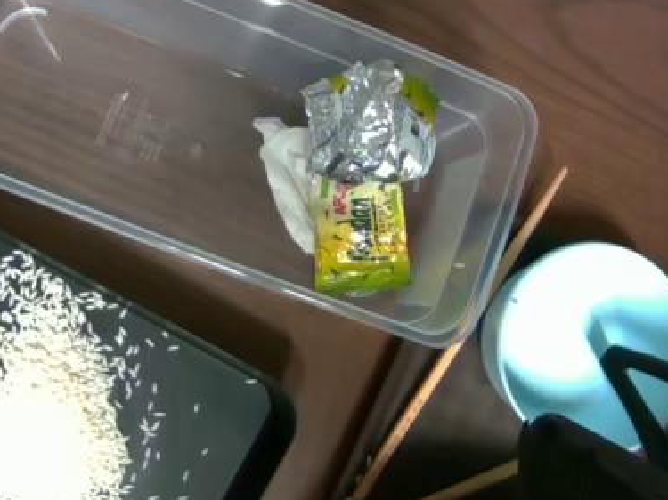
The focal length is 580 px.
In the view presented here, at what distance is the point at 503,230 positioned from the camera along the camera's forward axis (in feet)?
0.949

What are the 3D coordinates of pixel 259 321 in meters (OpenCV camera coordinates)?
(-0.047, 0.044, 0.355)

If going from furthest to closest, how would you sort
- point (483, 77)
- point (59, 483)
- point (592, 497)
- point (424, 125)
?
point (59, 483)
point (483, 77)
point (424, 125)
point (592, 497)

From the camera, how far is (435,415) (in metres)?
0.370

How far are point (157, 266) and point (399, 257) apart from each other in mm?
145

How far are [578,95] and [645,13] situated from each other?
0.080m

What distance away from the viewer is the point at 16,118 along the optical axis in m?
0.327

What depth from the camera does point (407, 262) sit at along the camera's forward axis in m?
0.346

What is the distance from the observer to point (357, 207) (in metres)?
0.335

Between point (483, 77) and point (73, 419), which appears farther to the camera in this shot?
point (73, 419)

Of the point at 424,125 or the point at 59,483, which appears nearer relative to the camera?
the point at 424,125

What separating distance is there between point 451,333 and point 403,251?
0.250ft

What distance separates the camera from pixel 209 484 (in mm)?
340

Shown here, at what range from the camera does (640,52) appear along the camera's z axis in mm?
427

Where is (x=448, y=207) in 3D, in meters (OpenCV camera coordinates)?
(0.064, -0.025, 0.346)

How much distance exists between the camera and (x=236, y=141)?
1.167 feet

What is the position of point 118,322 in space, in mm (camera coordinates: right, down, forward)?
(-129, 44, 332)

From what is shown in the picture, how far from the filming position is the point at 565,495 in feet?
0.295

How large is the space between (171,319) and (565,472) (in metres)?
0.286

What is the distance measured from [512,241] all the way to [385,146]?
15.2 cm

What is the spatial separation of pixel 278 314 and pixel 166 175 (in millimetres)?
110

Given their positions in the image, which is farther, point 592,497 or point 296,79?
point 296,79

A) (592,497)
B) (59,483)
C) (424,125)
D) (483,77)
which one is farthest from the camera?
(59,483)
